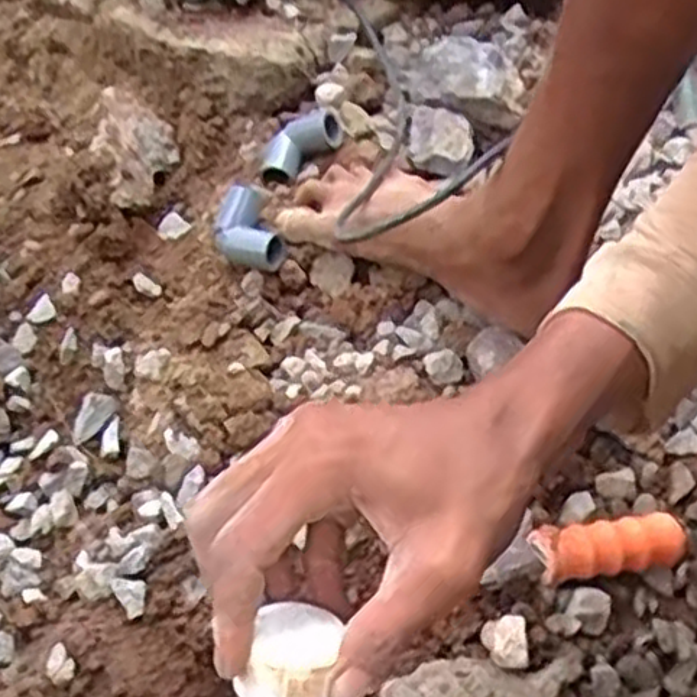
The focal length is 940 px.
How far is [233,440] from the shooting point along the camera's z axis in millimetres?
629

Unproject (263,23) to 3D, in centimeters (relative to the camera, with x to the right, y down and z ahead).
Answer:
(-7.6, -29.4, 84.6)

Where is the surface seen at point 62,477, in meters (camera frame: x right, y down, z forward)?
(-0.202, 0.092, 0.660)

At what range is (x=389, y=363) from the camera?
67.6 cm

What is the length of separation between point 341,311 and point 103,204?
209 millimetres

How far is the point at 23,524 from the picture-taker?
0.663m

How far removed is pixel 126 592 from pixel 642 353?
1.167 ft

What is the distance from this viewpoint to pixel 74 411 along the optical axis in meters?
0.684

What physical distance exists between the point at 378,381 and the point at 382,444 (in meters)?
0.323

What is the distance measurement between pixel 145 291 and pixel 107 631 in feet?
0.826

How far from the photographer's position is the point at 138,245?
0.732 meters

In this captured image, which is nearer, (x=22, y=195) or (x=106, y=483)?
(x=106, y=483)

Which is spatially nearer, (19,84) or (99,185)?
(99,185)

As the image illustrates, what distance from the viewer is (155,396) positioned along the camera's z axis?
66.0 cm

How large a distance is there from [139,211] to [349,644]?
1.618ft

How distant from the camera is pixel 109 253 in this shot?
2.362 ft

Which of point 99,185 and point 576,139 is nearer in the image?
point 576,139

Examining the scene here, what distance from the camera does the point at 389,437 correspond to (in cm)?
34.1

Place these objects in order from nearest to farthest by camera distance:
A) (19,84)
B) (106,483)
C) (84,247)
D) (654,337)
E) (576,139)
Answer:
(654,337) → (576,139) → (106,483) → (84,247) → (19,84)

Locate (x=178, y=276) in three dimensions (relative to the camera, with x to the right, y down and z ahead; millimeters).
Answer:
(-132, -56, 727)

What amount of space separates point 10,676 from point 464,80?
561 mm

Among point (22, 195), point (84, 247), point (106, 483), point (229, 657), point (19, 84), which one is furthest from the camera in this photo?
point (19, 84)

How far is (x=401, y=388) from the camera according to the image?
25.96 inches
